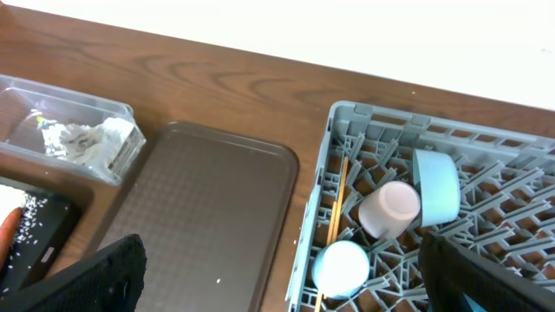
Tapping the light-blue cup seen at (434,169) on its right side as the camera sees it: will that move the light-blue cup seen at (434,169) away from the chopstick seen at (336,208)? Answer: No
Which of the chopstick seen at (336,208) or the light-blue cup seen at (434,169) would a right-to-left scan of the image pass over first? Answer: The light-blue cup
